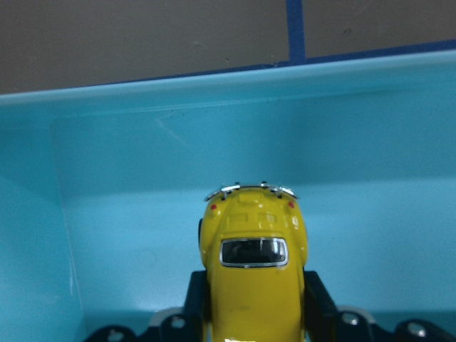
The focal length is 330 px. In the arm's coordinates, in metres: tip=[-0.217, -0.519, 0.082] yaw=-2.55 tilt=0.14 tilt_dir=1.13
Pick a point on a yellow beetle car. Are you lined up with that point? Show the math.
Yellow beetle car: at (253, 270)
Going straight down, the gripper lands at: (254, 292)
Error right in the image ≈ 0.001 m
Error up in the image ≈ 0.025 m
Image right, in the arm's axes = (cos(yaw), sin(yaw)) = (cos(-2.55), sin(-2.55)) = (-0.830, -0.558)
Image up, in the arm's axes = (-sin(yaw), cos(yaw)) = (0.558, -0.830)
Move = error right × image right + error up × image up = 0.001 × (-0.830, -0.558) + 0.025 × (0.558, -0.830) = (0.013, -0.021) m
Target = tip + move = (-0.217, -0.519) + (0.013, -0.021) = (-0.204, -0.540) m
Distance to move = √(0.013² + (-0.021)²) = 0.025 m
Lined up (within 0.02 m)? 0.025 ≥ 0.02, so no
